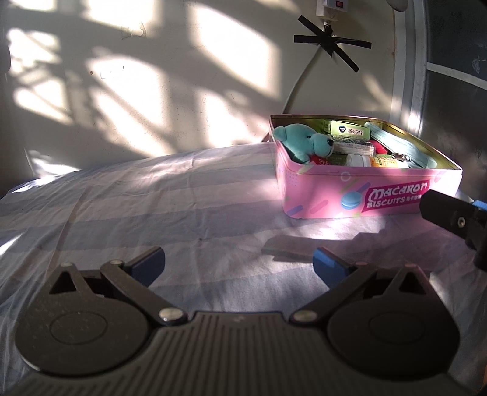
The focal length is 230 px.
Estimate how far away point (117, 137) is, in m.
0.46
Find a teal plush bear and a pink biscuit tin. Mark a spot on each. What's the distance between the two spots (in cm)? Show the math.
Teal plush bear: at (300, 139), depth ≈ 29.4 cm
Pink biscuit tin: at (313, 191), depth ≈ 25.0 cm
Gap in the image plane ≈ 7.1 cm
Depth gap = 29.4 − 25.0 = 4.4 cm
Distance = √(gap in the image plane² + depth gap²) = √(7.1² + 4.4²) = 8.4 cm
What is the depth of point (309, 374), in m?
0.04
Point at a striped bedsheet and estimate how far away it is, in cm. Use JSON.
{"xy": [210, 206], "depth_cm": 30.5}
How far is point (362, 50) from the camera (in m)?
0.44
